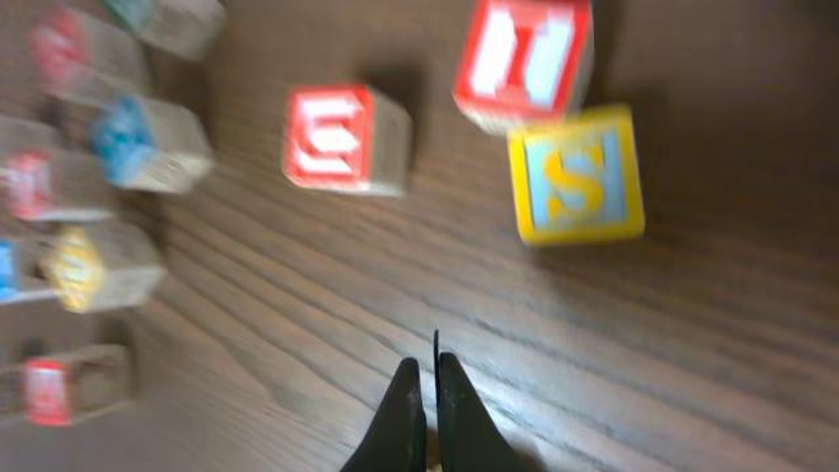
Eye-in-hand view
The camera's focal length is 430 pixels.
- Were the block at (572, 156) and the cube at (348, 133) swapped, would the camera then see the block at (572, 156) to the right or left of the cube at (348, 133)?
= left
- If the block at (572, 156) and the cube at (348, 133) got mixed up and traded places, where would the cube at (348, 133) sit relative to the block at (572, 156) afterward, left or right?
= right
